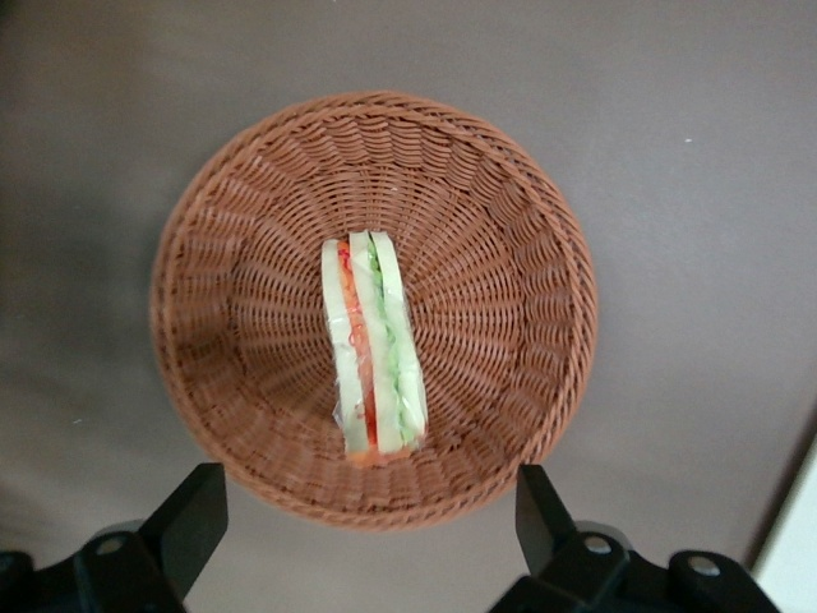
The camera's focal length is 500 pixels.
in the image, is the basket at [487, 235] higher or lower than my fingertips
higher

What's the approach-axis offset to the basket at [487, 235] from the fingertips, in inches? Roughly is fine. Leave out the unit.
8

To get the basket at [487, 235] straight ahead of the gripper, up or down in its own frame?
up

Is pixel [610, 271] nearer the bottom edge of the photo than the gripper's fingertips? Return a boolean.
false

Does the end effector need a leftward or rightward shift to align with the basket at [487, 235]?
right

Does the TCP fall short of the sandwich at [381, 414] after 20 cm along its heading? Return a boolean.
false

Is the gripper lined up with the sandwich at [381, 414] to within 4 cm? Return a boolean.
true

